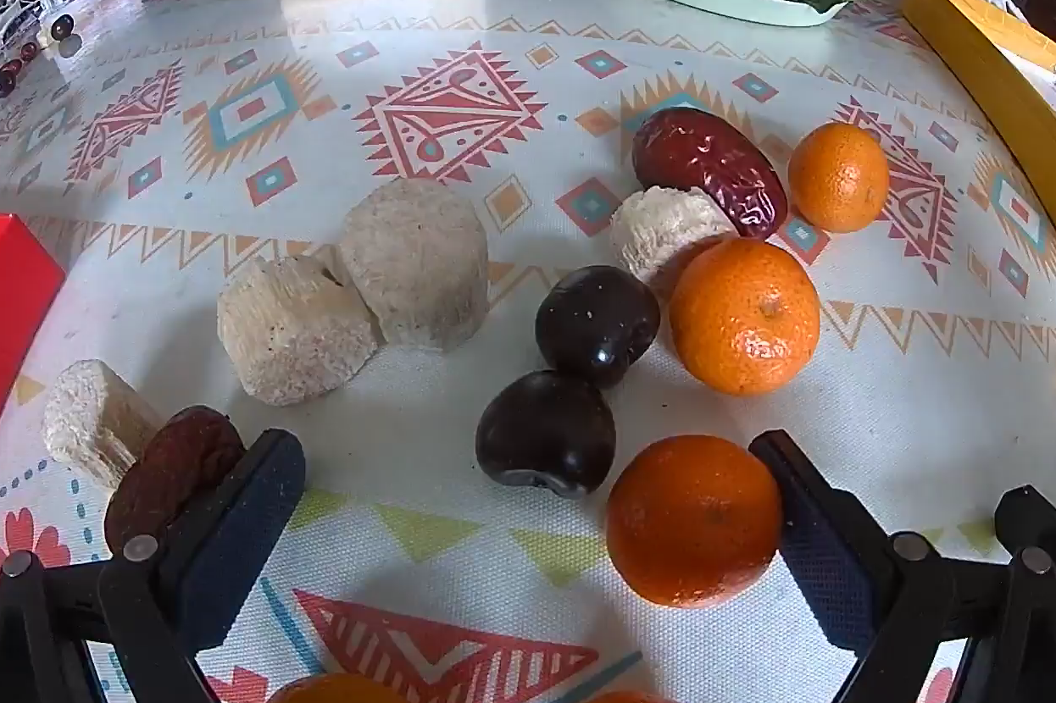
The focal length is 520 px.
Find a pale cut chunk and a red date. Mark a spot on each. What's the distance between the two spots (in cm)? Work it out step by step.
Pale cut chunk: at (412, 244), depth ≈ 11.1 cm
Red date: at (680, 148), depth ≈ 13.9 cm
Offset across the image ≈ 7.4 cm
Depth offset = 13.9 - 11.1 = 2.8 cm
Distance = √(offset across the image² + depth offset²) = √(7.4² + 2.8²) = 7.9 cm
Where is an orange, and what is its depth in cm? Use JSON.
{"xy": [747, 305], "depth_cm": 10.3}
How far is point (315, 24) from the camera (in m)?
0.25
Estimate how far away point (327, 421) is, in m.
0.12
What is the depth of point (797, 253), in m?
0.15
